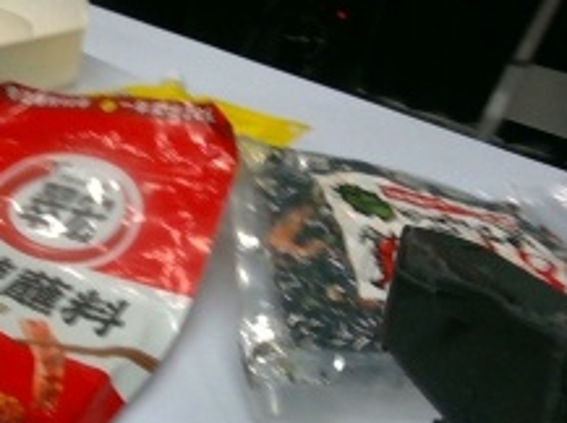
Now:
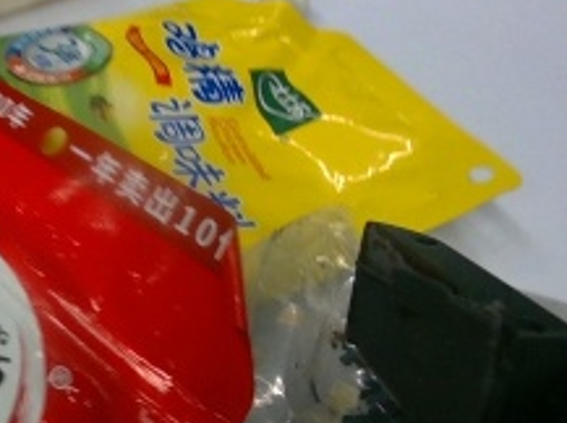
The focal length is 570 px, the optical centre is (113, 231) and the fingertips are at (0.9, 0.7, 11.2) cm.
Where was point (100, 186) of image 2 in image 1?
[142, 115]
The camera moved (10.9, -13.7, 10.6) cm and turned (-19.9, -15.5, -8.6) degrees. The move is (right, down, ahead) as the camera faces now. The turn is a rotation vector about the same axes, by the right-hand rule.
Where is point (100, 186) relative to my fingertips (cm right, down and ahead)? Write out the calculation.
Match in image 1: (142, 115)
Lens distortion: small
With the camera's turn undone = (142, 115) rotated by (19.9, 15.5, 8.6) degrees = (360, -112)
Shift in y = -112 - 186 = -298 px
Pixels from centre = -112 - 231 = -343 px
Depth = (focal length · move down - pixels from centre · move ahead) / shift = (570 · (-13.7) - (-343) · 10.6) / (-298) = (-7809 - (-3635.8)) / (-298) = -4173.2 / (-298) = 14.0 cm
Right of the camera = (x - centre x) · depth / focal length = (100 - 113) · 14.0 / 570 = -0.3 cm
Down from the camera = (y - centre y) · depth / focal length = (186 - 231) · 14.0 / 570 = -1.1 cm
Offset = (right, down, depth) - fingertips = (-0.3, -1.1, 14.0) - (0.9, 0.7, 11.2) = (-1.2, -1.8, 2.8) cm
Would closing now pinch that exact spot? no
